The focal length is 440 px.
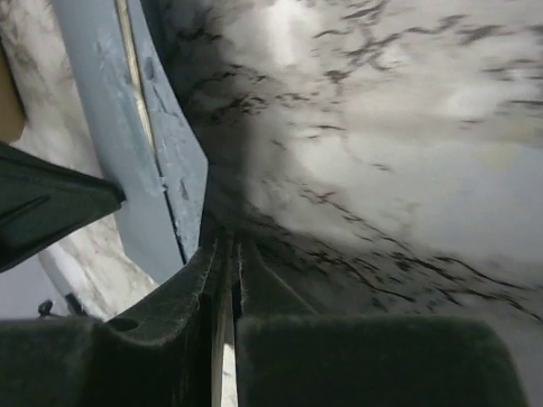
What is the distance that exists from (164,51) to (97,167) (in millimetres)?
142

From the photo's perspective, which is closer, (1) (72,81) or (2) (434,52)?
(2) (434,52)

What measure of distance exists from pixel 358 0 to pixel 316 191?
48 mm

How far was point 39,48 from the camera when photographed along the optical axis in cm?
27.3

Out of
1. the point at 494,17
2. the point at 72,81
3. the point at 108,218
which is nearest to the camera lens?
the point at 494,17

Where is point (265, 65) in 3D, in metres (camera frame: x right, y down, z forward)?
(-0.002, -0.035, 0.111)

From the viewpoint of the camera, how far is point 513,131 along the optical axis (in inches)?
2.84

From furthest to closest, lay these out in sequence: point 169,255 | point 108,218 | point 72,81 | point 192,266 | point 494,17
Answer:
point 108,218 > point 72,81 > point 169,255 > point 192,266 > point 494,17

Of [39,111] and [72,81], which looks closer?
[72,81]

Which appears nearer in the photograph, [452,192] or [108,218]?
[452,192]

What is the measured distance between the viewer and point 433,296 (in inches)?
3.88

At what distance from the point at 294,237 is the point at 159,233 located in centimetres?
10.3

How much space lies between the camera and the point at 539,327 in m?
0.082

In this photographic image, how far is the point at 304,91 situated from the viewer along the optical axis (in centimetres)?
10.4

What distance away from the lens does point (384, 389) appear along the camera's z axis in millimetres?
31

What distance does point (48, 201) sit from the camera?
0.735 feet

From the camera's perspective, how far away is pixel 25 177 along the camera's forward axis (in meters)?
0.215

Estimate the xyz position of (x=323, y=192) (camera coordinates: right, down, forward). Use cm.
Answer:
(1.3, -0.3, 11.3)

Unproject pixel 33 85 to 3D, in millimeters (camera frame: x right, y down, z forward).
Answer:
(-184, -91, 324)

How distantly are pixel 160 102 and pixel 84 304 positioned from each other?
1.487 feet

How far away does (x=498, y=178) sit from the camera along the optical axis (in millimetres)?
77

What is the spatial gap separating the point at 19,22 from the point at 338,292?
0.967ft

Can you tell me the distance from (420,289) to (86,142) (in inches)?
8.95
